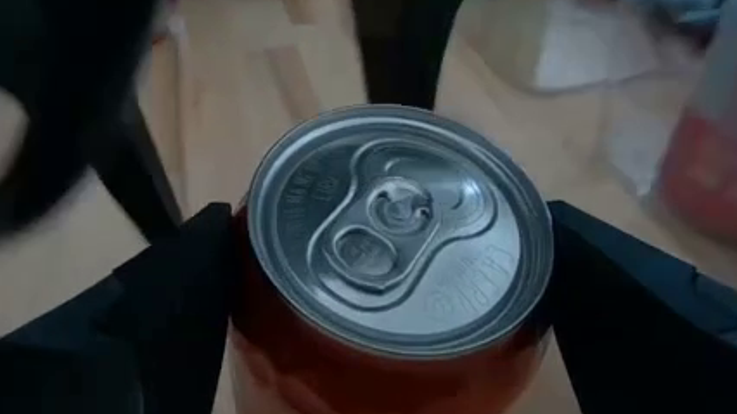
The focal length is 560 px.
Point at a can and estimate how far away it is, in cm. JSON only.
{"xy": [390, 331], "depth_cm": 8.4}
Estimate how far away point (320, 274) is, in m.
0.09
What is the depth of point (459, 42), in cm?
44.4
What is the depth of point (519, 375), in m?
0.09
